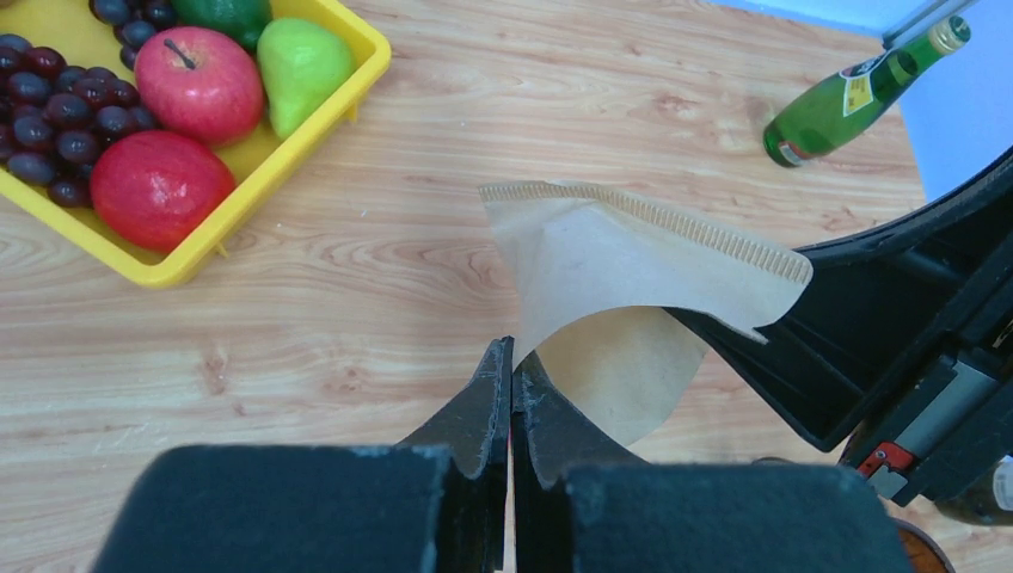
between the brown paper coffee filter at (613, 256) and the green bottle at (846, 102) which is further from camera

Comparing the brown paper coffee filter at (613, 256) with the green bottle at (846, 102), the object at greater depth is the green bottle.

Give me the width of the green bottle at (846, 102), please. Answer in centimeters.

The real-world width of the green bottle at (846, 102) is close to 5.3cm.

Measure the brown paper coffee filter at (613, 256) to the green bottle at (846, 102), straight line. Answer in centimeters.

Taking depth into account, the brown paper coffee filter at (613, 256) and the green bottle at (846, 102) are 46.9cm apart.

